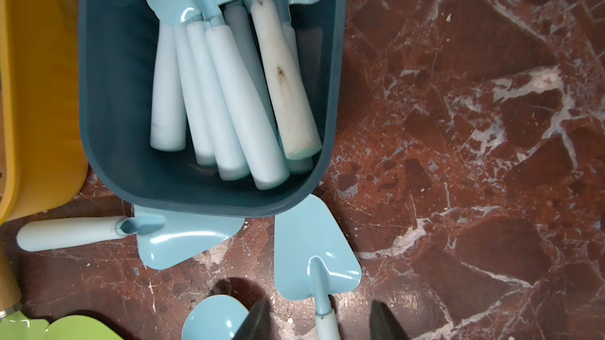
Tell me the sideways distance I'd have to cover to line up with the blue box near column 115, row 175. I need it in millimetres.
left by 138
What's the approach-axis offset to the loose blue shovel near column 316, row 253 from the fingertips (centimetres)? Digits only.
9.9
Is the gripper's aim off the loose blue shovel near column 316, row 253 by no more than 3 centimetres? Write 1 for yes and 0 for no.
0
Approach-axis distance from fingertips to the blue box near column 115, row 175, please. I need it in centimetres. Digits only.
8.5
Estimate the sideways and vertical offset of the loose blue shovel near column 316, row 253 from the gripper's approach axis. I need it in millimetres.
left by 3 and down by 69
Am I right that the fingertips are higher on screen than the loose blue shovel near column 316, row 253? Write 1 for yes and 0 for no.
0
